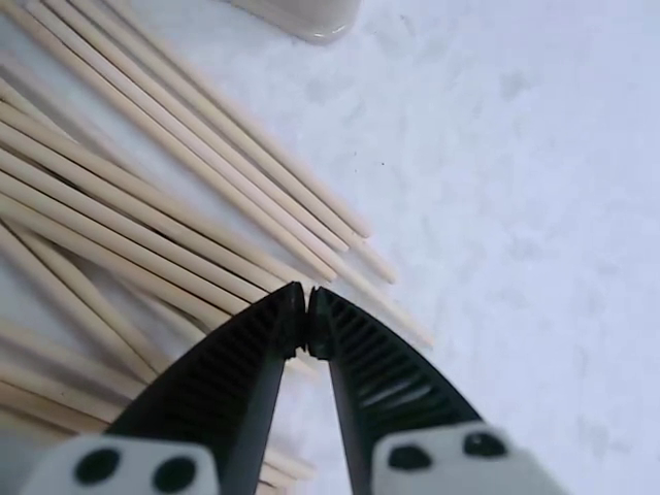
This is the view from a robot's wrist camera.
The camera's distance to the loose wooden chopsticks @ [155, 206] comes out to 160 mm.
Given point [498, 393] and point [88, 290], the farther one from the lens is point [498, 393].
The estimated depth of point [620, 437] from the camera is 195 mm.
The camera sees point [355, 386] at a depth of 94 mm.
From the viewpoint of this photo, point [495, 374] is 187 mm away.
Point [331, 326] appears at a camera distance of 114 mm.
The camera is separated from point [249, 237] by 172 mm.
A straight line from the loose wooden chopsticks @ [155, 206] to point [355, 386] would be 103 mm long.
